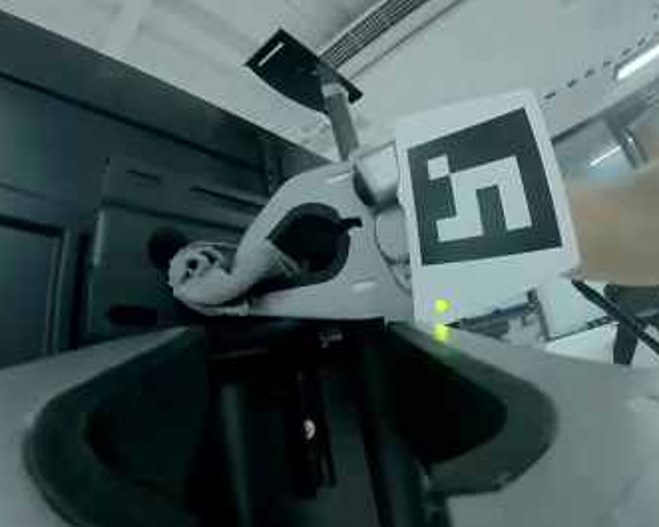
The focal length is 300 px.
Prompt: Distance between point column 239, row 80 and point column 335, row 297 please
A) 964 millimetres
B) 3970 millimetres
C) 475 millimetres
D) 1956 millimetres
Response: D) 1956 millimetres

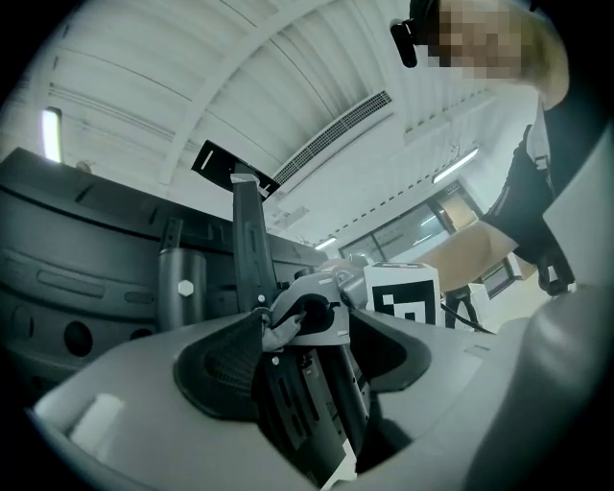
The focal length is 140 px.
Prompt: Distance between point column 230, row 265 and point column 294, row 309 please
A) 196 millimetres
B) 535 millimetres
C) 118 millimetres
D) 323 millimetres
Response: A) 196 millimetres

